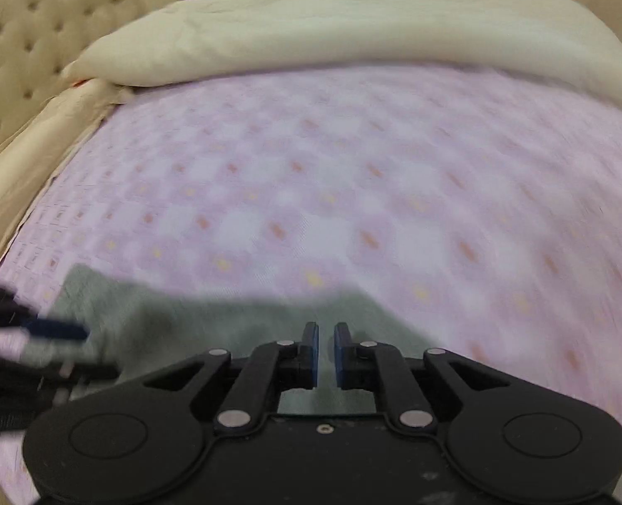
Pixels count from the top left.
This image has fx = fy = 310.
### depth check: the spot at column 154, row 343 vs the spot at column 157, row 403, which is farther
The spot at column 154, row 343 is further.

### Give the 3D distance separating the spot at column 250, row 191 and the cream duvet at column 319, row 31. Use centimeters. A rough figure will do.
Estimated: 39 cm.

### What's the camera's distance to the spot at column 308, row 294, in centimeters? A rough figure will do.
Depth: 22 cm.

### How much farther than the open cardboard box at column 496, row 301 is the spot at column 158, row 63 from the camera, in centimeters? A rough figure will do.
I don't see the open cardboard box anywhere in the frame.

